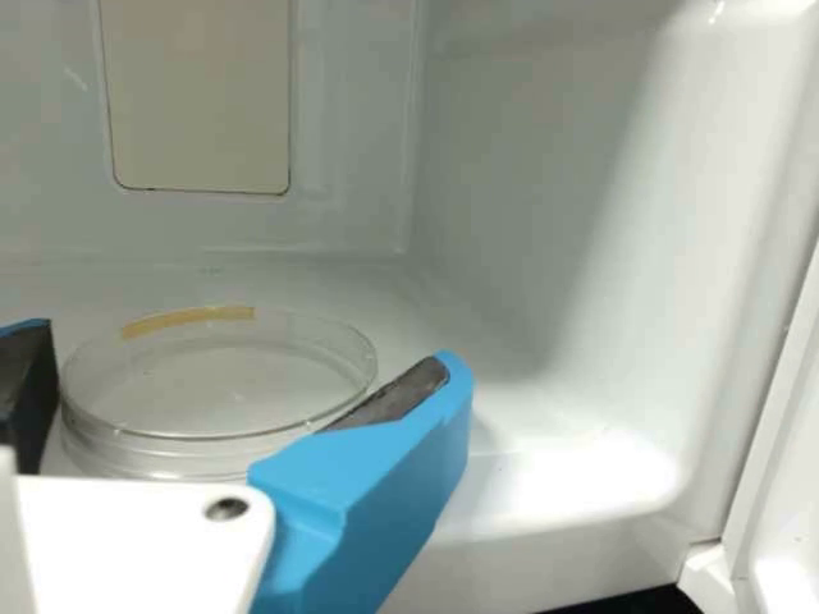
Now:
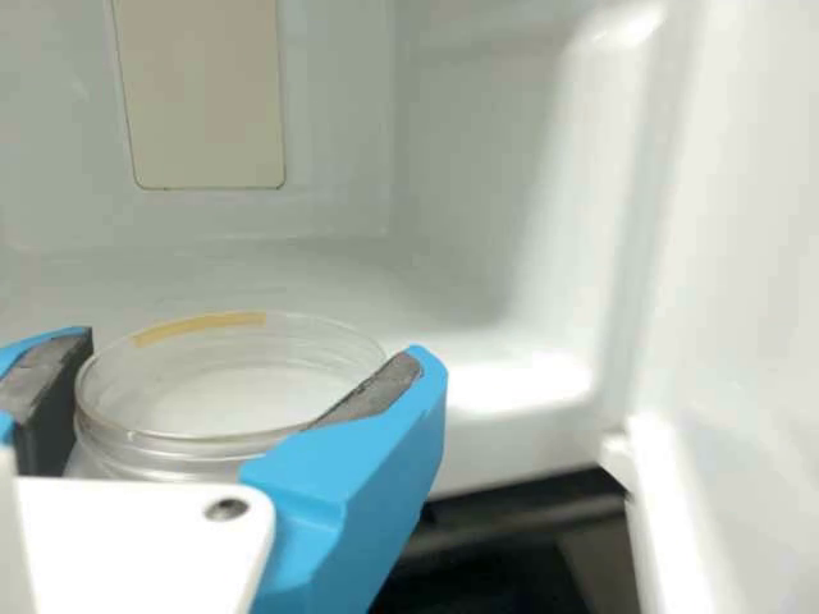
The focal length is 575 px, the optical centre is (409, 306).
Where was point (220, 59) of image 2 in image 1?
[221, 43]
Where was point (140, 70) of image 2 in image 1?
[127, 51]
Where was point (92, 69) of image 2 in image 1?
[72, 47]
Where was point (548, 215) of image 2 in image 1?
[621, 245]
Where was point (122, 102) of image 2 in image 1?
[104, 87]
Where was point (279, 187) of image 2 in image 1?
[282, 193]
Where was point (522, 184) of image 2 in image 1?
[583, 204]
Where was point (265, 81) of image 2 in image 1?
[272, 71]
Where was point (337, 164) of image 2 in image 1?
[349, 171]
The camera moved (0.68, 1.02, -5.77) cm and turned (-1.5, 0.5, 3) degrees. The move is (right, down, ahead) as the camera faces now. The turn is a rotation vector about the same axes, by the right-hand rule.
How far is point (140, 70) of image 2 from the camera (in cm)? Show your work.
In image 1: (127, 51)
Lens distortion: small
Without the rotation = (127, 51) rotated by (1.5, -0.5, -3) degrees = (104, 47)
Shift in x = 104 − 140 = -36 px
Pixels from centre = 104 − 409 = -305 px
Depth = (focal length × move right − pixels from centre × move ahead) / shift = (575 × 0.68 − (-305) × (-5.77)) / (-36) = (391 − 1759.85) / (-36) = -1368.85 / (-36) = 38.0 cm
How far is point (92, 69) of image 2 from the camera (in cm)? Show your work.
In image 1: (72, 47)
Lens distortion: small
Without the rotation = (72, 47) rotated by (1.5, -0.5, -3) degrees = (47, 46)
Shift in x = 47 − 92 = -45 px
Pixels from centre = 47 − 409 = -362 px
Depth = (focal length × move right − pixels from centre × move ahead) / shift = (575 × 0.68 − (-362) × (-5.77)) / (-45) = (391 − 2088.74) / (-45) = -1697.74 / (-45) = 37.7 cm
